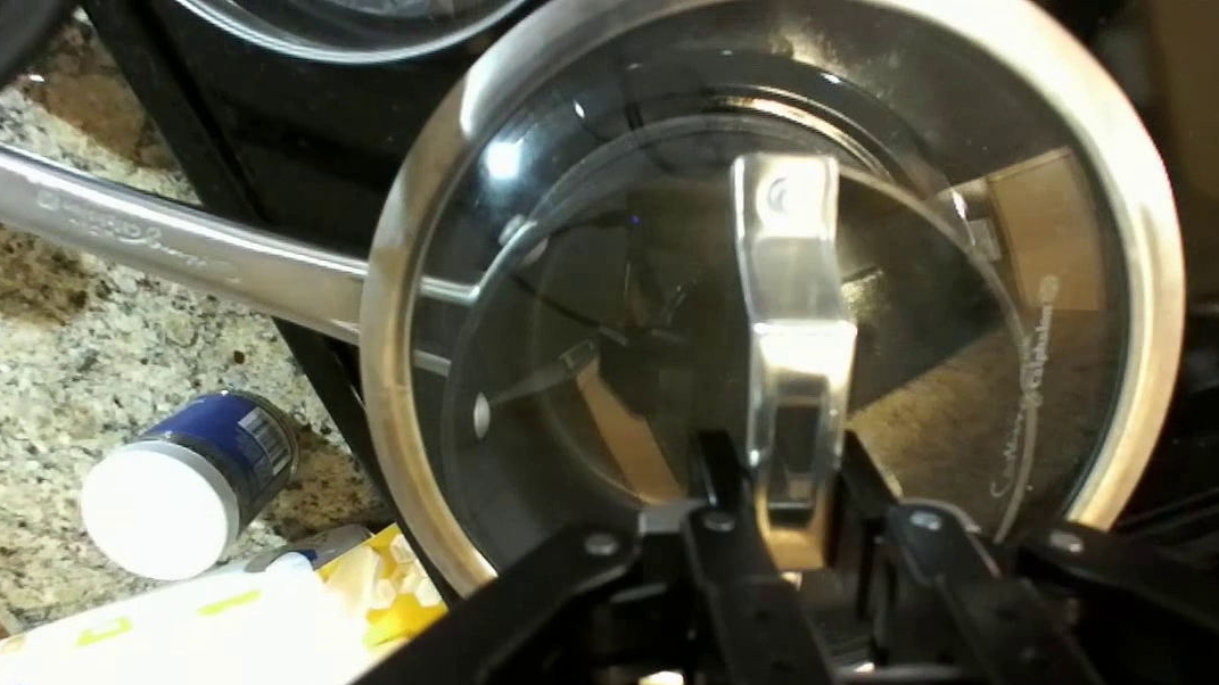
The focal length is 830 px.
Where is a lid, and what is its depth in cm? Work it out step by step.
Pixel: (156, 502)
Edge pixels: (99, 463), (217, 557)
Span in the image = √((217 − 99)² + (557 − 463)²) = 151 px
Actual span ≈ 6.4 cm
Depth = focal length × actual span / span in the image = 830 × 6.4 / 151 = 35.2 cm
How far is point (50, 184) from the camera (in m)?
0.236
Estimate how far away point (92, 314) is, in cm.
42.2
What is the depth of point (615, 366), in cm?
20.0
